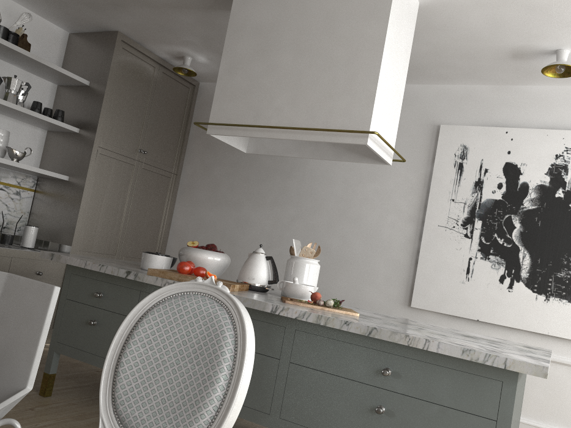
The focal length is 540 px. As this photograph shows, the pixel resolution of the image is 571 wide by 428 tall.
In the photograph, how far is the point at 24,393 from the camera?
120cm

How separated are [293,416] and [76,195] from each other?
104 inches

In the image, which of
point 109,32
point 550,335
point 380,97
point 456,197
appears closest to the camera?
point 380,97

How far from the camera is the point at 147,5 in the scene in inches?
140

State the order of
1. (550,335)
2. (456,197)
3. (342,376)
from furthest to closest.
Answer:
1. (456,197)
2. (550,335)
3. (342,376)

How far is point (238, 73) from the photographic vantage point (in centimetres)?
285

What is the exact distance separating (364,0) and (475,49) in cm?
107

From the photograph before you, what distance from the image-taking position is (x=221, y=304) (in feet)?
3.87

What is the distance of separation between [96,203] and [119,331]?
3.12m

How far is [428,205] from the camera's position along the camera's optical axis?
12.6ft

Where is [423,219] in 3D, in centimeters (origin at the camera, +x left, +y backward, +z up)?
(-99, -389, -4)

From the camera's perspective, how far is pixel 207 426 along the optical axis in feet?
3.48

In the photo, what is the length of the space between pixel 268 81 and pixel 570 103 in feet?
6.96

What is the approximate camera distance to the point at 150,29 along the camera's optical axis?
3.96m

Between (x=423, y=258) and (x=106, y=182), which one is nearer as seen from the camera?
(x=423, y=258)

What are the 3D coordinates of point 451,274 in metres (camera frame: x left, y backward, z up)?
(-1.13, -3.70, -0.41)

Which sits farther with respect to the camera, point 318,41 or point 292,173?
point 292,173

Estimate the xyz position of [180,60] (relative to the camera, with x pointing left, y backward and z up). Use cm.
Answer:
(87, -451, 127)

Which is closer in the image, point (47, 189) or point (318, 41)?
point (318, 41)

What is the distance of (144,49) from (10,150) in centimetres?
133

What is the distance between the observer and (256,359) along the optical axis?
223 cm

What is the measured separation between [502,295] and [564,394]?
68 centimetres

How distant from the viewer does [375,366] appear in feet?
6.59
